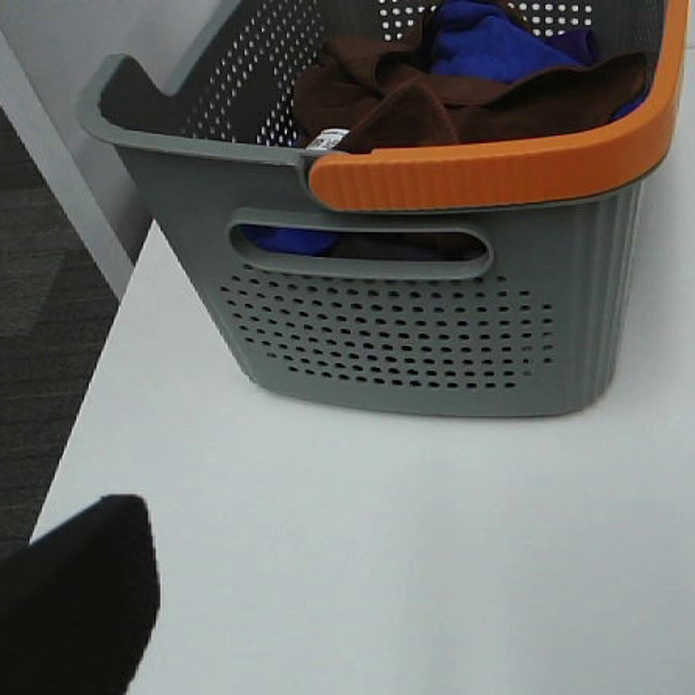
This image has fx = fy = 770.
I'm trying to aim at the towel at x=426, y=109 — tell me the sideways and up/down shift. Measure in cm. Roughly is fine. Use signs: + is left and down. 1, -4
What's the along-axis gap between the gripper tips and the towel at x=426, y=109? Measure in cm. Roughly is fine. 39
